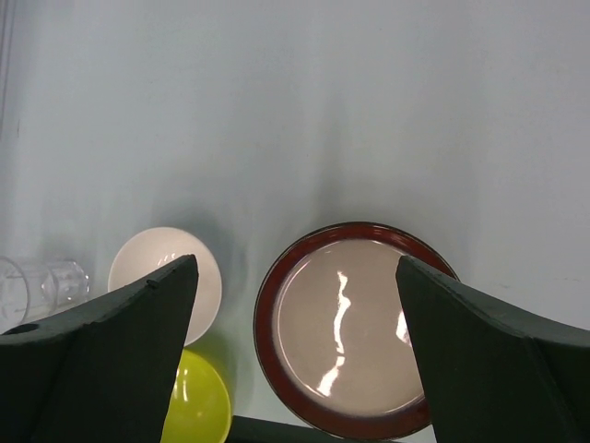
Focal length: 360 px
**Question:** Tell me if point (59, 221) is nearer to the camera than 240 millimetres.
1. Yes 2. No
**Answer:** 2.

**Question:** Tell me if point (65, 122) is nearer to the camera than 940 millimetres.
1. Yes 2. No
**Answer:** 1.

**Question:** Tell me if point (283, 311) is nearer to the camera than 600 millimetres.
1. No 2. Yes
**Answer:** 2.

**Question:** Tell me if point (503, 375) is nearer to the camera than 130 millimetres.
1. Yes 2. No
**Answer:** 1.

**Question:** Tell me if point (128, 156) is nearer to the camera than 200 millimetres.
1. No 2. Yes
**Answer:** 1.

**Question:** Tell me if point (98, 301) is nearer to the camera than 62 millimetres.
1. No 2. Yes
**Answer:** 1.

